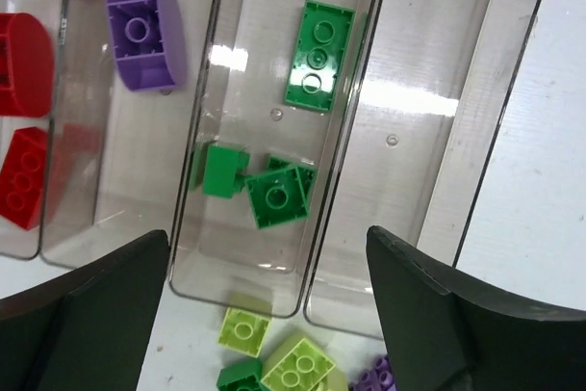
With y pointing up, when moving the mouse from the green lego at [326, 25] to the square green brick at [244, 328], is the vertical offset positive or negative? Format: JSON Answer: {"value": "negative"}
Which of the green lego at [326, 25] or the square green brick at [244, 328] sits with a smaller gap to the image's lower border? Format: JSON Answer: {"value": "the square green brick"}
